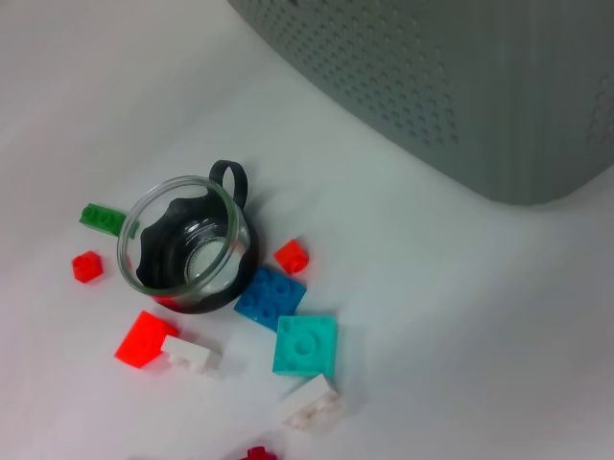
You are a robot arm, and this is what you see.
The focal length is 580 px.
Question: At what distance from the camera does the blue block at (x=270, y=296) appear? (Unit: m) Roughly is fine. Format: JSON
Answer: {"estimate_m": 0.33}

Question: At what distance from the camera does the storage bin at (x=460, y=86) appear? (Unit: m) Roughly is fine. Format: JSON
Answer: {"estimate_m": 0.24}

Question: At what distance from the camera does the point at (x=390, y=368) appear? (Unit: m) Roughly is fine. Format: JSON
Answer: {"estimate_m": 0.30}

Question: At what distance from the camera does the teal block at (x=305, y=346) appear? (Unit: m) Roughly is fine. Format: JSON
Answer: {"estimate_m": 0.31}

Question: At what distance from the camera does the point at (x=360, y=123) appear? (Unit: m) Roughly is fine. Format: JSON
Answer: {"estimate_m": 0.38}

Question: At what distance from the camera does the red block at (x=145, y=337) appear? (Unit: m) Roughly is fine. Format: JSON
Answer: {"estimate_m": 0.35}

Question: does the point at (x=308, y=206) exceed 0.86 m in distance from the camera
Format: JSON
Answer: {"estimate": false}

